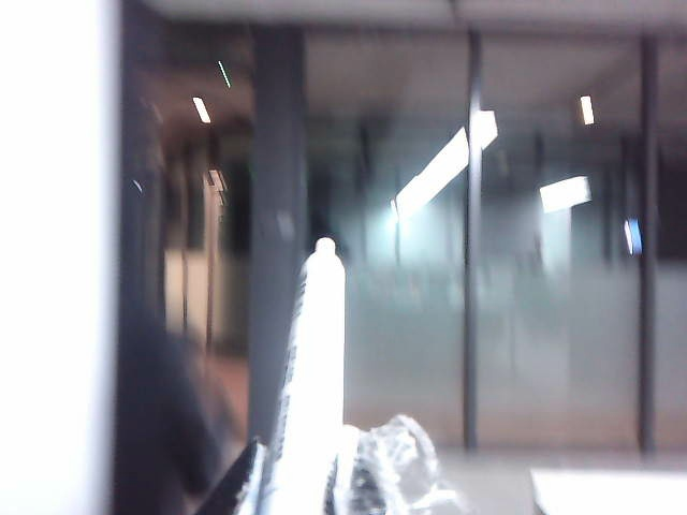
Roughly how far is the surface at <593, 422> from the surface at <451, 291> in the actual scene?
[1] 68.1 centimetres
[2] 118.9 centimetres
2
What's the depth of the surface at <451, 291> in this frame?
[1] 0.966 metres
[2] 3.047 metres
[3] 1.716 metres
2
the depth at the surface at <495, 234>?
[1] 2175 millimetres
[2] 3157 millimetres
2
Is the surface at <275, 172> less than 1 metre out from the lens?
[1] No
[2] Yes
1
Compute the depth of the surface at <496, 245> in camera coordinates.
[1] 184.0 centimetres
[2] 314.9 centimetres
2
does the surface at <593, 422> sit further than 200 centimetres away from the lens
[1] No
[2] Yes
2
